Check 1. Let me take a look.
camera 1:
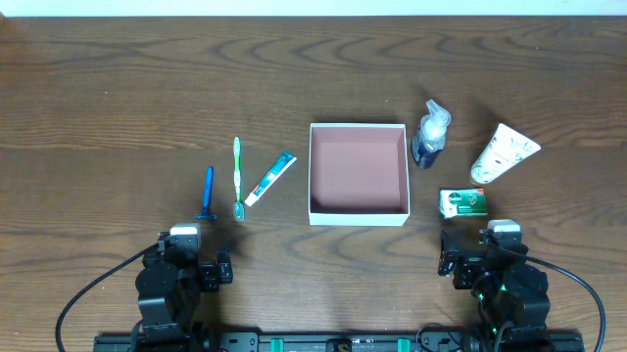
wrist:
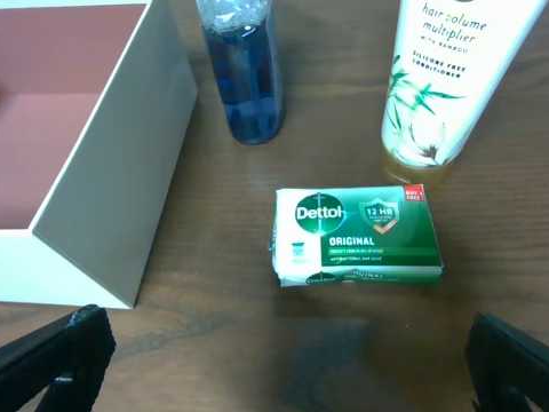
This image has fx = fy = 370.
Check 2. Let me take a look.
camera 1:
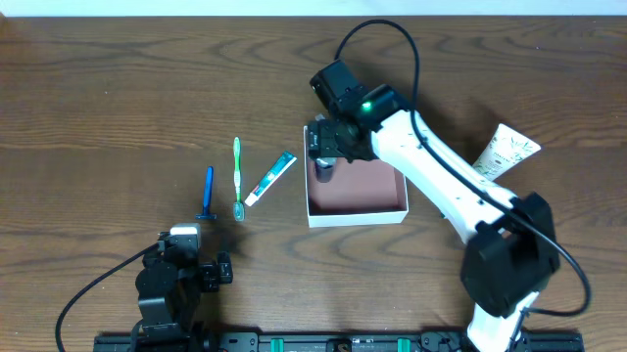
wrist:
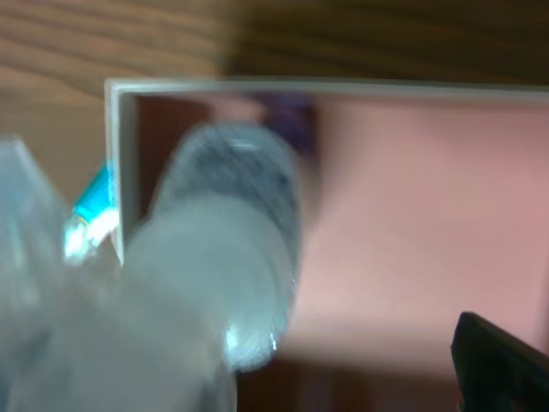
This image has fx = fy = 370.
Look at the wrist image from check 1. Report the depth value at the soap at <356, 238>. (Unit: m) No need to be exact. 0.19m, roughly.
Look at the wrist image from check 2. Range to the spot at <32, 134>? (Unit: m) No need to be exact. The camera is 0.23m from the spot at <32, 134>.
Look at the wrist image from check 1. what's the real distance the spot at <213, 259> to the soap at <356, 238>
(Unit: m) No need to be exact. It's about 0.09m.
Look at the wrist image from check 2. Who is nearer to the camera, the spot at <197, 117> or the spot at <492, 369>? Closer: the spot at <492, 369>
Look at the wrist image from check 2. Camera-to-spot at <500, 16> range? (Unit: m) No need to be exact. The camera is 0.17m from the spot at <500, 16>.
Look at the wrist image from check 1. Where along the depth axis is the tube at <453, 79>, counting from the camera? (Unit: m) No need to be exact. It's roughly 0.17m from the lens.
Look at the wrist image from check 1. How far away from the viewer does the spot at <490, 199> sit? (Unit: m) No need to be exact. Looks like 0.23m.
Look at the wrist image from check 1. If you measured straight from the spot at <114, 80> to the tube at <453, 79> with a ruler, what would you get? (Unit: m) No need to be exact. About 0.17m.
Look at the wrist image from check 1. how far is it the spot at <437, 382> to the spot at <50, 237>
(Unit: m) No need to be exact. My estimate is 0.19m.
